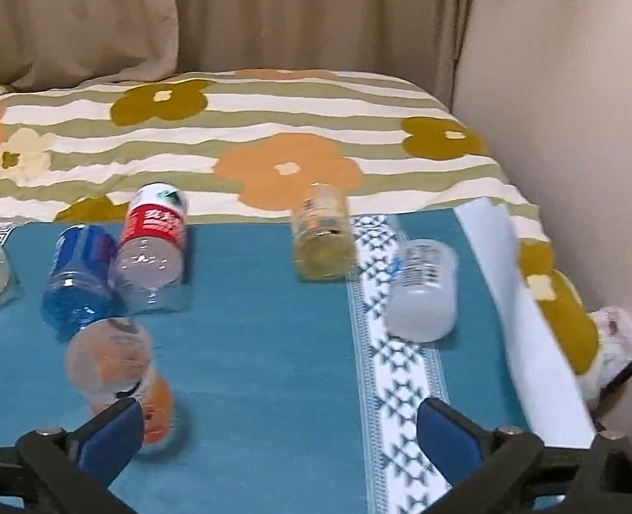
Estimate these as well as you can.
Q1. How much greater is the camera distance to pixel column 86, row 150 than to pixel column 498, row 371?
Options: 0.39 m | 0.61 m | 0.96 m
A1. 0.61 m

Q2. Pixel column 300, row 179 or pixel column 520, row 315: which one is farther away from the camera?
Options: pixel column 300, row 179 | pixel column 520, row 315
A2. pixel column 300, row 179

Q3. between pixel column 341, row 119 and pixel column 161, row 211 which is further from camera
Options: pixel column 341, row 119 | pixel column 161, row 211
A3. pixel column 341, row 119

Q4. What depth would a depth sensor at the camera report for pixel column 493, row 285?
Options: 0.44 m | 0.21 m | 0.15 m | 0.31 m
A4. 0.44 m

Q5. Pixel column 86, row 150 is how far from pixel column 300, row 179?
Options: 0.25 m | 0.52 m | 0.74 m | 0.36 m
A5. 0.52 m

